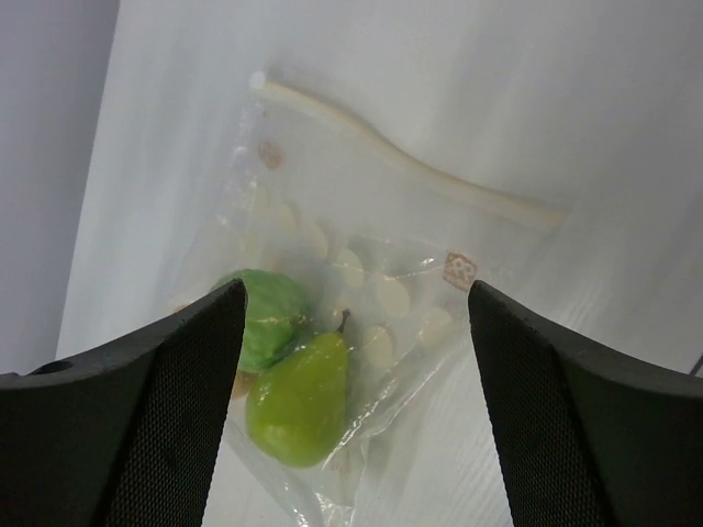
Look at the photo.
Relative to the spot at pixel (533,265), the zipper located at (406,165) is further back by 4.8 cm.
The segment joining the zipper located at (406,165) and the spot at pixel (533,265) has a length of 10.4 cm.
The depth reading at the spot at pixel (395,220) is 29.1 cm.
